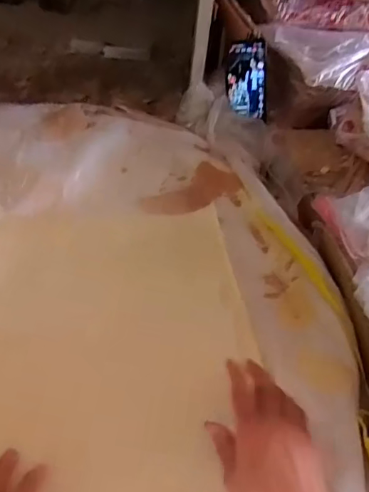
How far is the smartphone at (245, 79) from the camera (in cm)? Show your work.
Edges: (245, 40), (245, 116)
Physical size across the view: about 14.5 cm
Size in the image = 116 - 40 = 76 px
Focal length: about 470 px
Distance = focal length * physical size / size in the image = 470 * 14.5 / 76 = 89.7 cm
